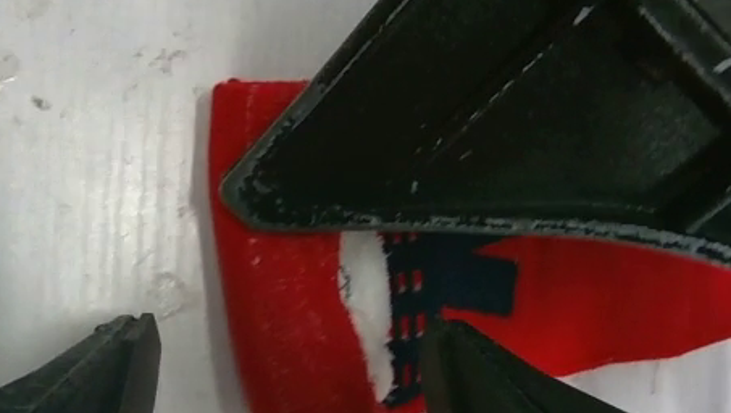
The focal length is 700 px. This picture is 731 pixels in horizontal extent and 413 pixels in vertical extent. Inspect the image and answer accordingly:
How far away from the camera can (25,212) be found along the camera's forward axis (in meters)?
0.14

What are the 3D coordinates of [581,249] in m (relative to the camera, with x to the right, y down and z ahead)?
(0.056, 0.011, 0.187)

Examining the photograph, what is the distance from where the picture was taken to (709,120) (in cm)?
11.8

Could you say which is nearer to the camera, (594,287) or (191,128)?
(191,128)

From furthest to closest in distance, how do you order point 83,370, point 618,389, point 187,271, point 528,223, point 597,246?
1. point 618,389
2. point 597,246
3. point 187,271
4. point 528,223
5. point 83,370

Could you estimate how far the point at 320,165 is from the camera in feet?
0.44

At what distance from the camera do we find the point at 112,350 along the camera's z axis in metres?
0.12

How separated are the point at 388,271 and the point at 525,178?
0.172ft

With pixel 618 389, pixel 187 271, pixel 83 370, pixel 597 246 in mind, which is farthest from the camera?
pixel 618 389

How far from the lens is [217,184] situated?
6.03 inches

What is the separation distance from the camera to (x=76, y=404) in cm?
9.6

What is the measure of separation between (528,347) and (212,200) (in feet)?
0.29

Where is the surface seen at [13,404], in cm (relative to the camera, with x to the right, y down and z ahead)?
(-4.7, 2.7, 8.8)

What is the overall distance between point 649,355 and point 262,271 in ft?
0.39

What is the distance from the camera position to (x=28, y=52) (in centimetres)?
14.1

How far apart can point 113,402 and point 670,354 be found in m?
0.16

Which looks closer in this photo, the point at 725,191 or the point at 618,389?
the point at 725,191

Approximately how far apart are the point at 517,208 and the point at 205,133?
0.234 feet

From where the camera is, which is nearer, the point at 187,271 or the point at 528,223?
the point at 528,223

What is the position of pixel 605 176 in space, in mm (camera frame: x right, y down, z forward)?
(41, -5, 124)

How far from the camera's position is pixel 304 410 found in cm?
14.5

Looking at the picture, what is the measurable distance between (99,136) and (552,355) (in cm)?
12.6

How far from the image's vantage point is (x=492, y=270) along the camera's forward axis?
176 mm
